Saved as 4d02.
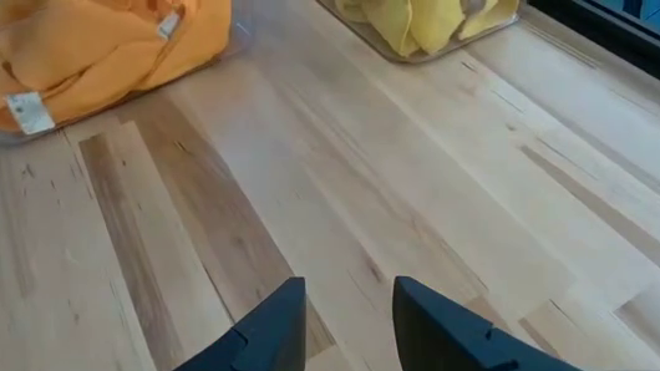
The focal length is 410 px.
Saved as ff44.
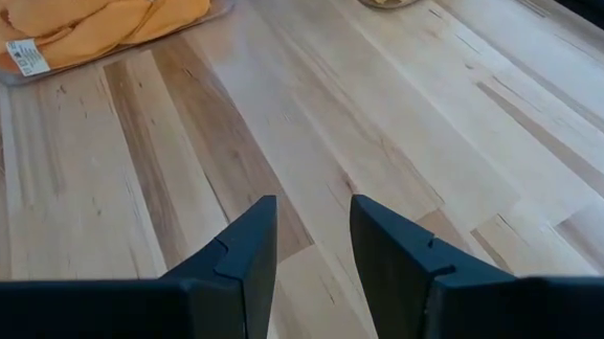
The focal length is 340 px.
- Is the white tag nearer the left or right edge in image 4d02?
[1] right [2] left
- [2] left
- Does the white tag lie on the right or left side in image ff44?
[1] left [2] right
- [1] left
